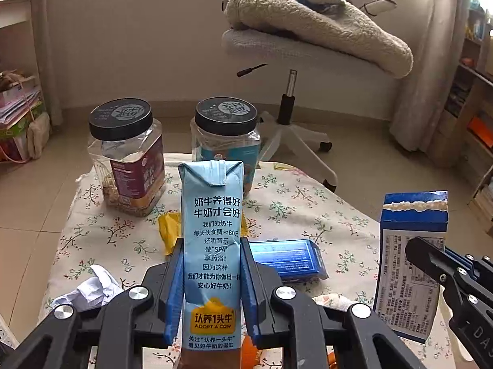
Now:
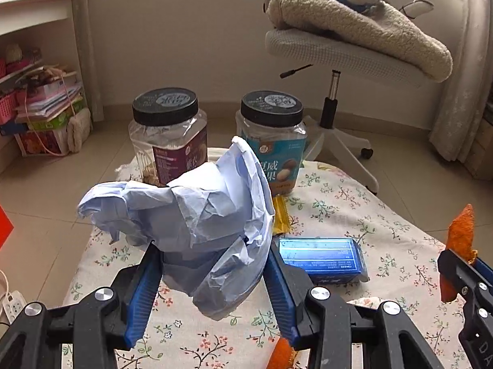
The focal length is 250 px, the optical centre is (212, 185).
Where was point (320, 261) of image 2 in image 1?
[278, 263]
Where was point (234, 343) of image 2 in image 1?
hidden
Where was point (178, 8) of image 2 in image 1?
[136, 7]
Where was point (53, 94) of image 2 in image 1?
[13, 100]
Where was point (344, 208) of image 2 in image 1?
[301, 208]
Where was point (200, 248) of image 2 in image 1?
moved
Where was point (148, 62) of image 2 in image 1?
[106, 63]
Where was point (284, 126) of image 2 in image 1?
[238, 134]
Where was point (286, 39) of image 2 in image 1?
[243, 41]
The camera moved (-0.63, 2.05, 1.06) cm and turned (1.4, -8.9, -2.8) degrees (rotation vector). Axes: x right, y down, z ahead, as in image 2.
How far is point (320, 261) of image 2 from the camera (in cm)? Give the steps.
Same point in image 1: (278, 263)
Lens distortion: too large to triangulate
Depth by eye ≈ 27.2 cm
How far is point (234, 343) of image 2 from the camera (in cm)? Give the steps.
Same point in image 1: hidden, so can't triangulate
Depth by eye ≈ 23.3 cm
